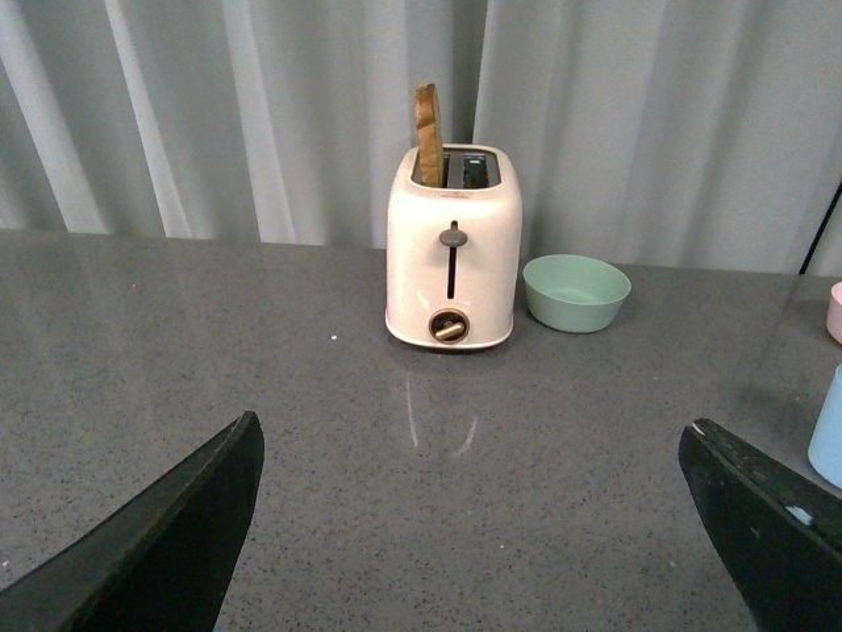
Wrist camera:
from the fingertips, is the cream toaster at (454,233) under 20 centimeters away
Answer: no
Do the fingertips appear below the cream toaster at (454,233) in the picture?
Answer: yes
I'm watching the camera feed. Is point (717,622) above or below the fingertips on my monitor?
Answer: below
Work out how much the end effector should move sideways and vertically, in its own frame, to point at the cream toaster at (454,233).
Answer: 2.1 centimeters to the right and 9.0 centimeters down
